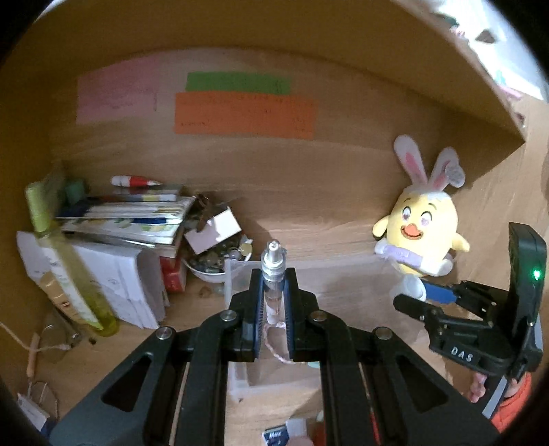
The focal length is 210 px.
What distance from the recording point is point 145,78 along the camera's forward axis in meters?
0.201

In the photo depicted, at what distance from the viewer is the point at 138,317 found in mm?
208

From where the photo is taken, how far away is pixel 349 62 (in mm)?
226

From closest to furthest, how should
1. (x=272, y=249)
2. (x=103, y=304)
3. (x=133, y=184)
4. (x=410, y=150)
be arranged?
(x=272, y=249), (x=103, y=304), (x=133, y=184), (x=410, y=150)

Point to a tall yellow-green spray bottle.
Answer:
(68, 274)

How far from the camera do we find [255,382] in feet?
0.631

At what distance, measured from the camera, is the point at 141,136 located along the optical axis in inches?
9.63

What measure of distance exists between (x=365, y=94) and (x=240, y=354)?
374 millimetres

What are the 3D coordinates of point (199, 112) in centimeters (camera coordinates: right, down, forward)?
(-10.4, -15.3, 25.1)

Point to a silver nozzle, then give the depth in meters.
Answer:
[272,274], 0.106 meters

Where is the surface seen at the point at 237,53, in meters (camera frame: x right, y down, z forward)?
(-0.050, -0.228, 0.216)

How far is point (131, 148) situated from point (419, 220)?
48.8 centimetres

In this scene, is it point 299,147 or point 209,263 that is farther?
point 299,147

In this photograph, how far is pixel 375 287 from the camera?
1.095ft

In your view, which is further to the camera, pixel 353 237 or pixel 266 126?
pixel 353 237

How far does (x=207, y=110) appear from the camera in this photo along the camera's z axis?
0.253m

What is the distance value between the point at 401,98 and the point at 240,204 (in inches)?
14.03

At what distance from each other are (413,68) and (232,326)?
0.325 m

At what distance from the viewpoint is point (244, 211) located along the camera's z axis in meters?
0.350
